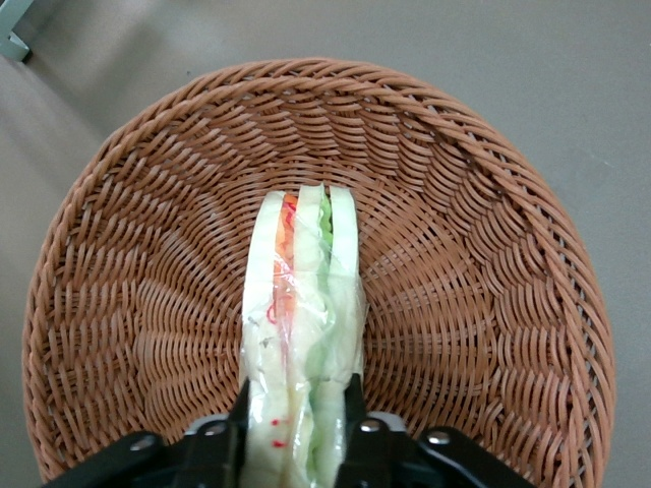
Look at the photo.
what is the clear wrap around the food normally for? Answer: It keeps the food fresh and clean and holds it together.
What's the range from the camera to pixel <560, 317> (inches)? Digits only. Answer: 6.6
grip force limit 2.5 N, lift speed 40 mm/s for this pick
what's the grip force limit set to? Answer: The grip force limit is 2.5 N.
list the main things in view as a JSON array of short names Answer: ["sandwich", "wicker basket", "gripper", "floor"]
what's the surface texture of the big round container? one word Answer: Woven
Give me the range from the camera to the basket at pixel <489, 305>. [inches] Digits only. Answer: 8.3
For this image, determine the depth of pixel <129, 357>. [inches] Digits only. Answer: 9.9
